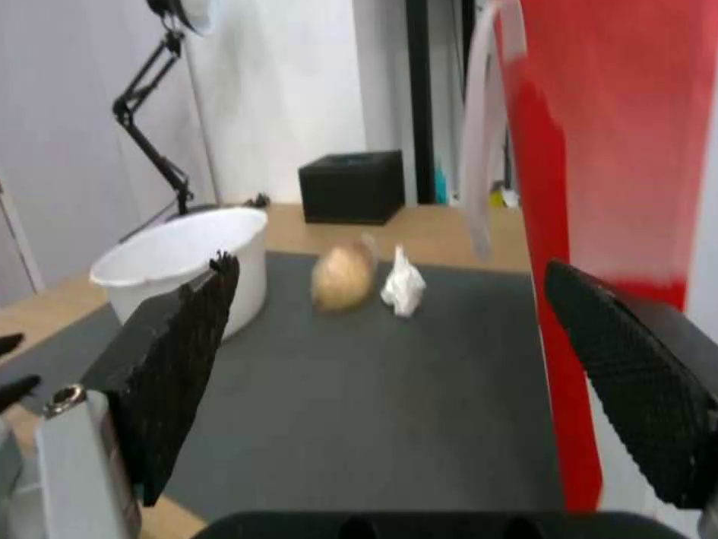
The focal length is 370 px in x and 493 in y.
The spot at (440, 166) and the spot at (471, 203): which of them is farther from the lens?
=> The spot at (440, 166).
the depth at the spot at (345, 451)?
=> 12.7 inches.
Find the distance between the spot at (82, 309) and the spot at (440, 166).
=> 34.8 inches.
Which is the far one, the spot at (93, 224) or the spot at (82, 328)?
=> The spot at (93, 224).
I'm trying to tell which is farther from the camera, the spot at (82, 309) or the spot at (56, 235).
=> The spot at (56, 235).
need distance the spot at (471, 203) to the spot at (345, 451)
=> 7.7 inches.
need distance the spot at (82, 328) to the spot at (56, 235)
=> 26.6 inches.
